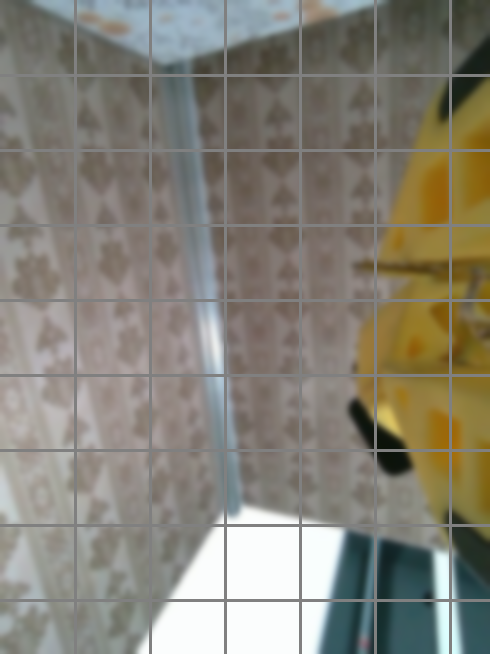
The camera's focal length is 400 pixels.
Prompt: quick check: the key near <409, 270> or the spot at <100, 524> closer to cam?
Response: the key near <409, 270>

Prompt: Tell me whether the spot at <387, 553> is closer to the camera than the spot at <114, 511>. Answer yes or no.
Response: no

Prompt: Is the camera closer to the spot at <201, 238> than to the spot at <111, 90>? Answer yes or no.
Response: no

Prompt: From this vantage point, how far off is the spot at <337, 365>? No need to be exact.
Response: 773 mm

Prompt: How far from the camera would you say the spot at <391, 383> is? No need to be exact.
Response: 82 mm

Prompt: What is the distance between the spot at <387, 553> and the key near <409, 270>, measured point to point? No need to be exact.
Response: 3386 mm

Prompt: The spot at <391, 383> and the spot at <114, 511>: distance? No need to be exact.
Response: 651 mm

